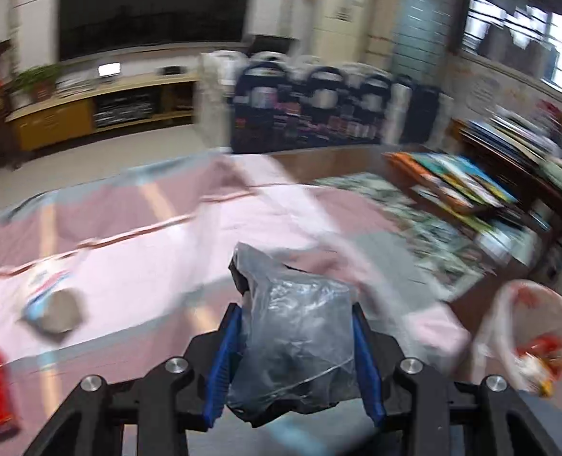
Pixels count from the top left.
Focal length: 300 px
1. Give me the direct distance from the striped cloth at [122, 246] to point [382, 401]. Reply in plain English.
They're about 37.9 cm apart.
2. Tell me how far into the scene the crumpled grey plastic bag at [297, 341] sits, measured from the camera. Reply in plain English.
9.8 cm.
3. Along the viewing direction, how far away is the striped cloth at [122, 246]? Reply in plain English.
About 35.7 cm from the camera.
4. Tell me: point [205, 342] or the crumpled paper cup at [49, 308], which is nearer the camera? Reply in plain English.
That's point [205, 342].
5. depth from camera for point [472, 182]
Reply in plain English.
Around 58.2 cm.
